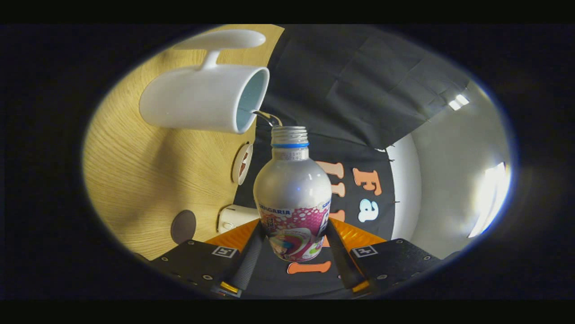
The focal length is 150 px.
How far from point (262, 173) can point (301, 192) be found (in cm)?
3.4

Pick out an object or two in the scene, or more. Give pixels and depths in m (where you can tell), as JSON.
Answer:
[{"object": "black booth cloth", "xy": [359, 90], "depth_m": 0.650}, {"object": "small white box", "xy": [236, 217]}, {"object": "white mug", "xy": [197, 99]}, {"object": "wooden table", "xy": [134, 180]}, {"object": "round brown coaster", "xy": [183, 226]}, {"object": "silver bottle", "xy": [293, 194], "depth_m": 0.096}]

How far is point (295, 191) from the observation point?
97mm

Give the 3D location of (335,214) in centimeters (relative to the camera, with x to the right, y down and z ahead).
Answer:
(27.7, 33.8, 85.3)

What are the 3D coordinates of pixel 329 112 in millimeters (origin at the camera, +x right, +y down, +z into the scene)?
(231, -391, 832)

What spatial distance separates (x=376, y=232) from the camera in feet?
2.878

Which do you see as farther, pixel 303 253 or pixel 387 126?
pixel 387 126

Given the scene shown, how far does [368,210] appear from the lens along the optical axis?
2.992 ft

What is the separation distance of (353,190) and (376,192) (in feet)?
0.751

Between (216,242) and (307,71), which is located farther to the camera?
(307,71)

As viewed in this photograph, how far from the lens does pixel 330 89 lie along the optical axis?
26.73 inches

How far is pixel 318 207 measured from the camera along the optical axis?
103 millimetres

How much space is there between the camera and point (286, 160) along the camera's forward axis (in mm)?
105

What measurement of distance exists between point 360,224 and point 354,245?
3.175 ft

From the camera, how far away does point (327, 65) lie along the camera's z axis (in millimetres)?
543

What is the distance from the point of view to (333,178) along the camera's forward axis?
938mm

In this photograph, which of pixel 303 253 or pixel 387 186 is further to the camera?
pixel 387 186

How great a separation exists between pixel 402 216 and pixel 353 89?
181.6 cm
